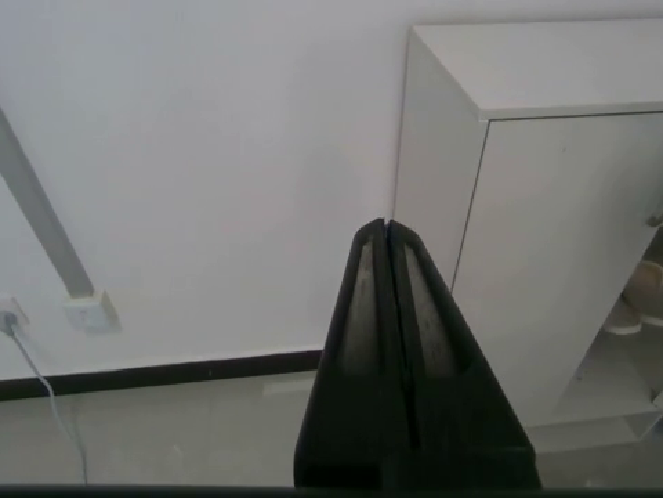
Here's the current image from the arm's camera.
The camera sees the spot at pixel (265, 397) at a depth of 101.6 cm.
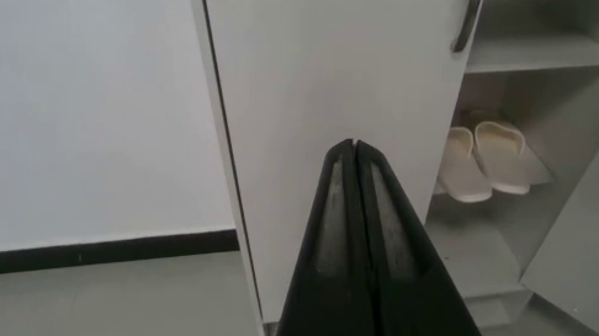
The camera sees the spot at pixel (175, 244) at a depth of 91.7 cm.
